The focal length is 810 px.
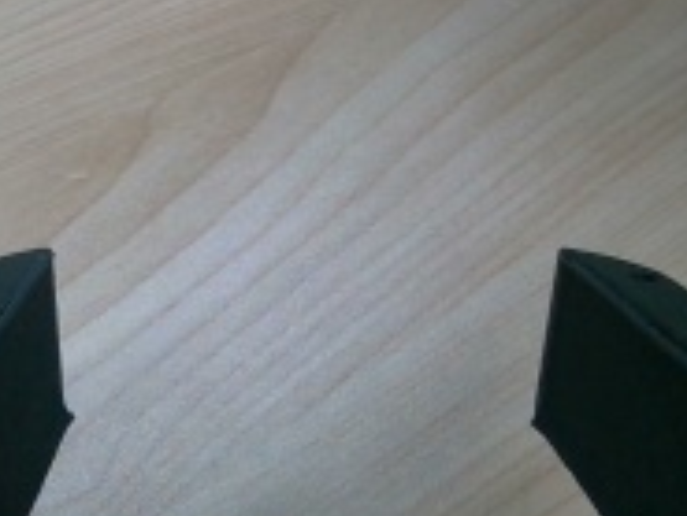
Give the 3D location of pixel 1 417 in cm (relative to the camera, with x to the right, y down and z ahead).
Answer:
(-3.5, 1.6, 7.8)

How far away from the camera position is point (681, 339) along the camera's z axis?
82 mm

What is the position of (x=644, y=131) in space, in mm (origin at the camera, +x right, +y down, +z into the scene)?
(66, -28, 192)

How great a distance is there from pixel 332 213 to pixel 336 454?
5.4 centimetres

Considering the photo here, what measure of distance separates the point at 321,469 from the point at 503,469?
3.0 cm

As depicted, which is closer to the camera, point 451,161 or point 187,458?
point 187,458

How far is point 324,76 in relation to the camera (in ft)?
0.643

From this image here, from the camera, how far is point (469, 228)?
0.551 ft

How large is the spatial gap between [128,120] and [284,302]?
6.2 cm

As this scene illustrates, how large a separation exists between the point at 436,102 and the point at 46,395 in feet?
0.414

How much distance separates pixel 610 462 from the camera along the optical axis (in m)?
0.091

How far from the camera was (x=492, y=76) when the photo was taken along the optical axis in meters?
0.201

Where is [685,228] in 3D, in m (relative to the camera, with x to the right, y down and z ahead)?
(0.068, -0.006, 0.173)

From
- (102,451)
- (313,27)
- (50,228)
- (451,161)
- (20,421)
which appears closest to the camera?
(20,421)

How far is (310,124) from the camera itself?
0.185 meters

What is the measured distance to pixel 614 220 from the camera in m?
0.173

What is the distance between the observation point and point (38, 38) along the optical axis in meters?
0.198

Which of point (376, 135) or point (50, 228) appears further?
point (376, 135)

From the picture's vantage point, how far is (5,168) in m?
0.168

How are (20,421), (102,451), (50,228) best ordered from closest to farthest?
(20,421) → (102,451) → (50,228)

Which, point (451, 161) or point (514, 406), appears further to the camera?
point (451, 161)

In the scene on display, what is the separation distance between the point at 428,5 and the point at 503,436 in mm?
125

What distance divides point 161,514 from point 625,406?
0.072 metres
